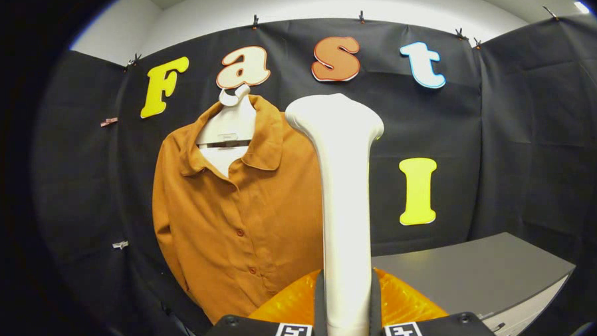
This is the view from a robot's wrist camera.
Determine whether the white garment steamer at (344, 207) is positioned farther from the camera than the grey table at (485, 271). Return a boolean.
false
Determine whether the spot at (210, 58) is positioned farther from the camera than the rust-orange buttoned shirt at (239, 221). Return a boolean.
true
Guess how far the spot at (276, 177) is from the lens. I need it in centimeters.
38.5
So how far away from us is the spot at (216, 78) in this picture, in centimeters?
80.5
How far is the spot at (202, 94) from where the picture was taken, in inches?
31.8
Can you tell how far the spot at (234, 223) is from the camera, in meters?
0.388
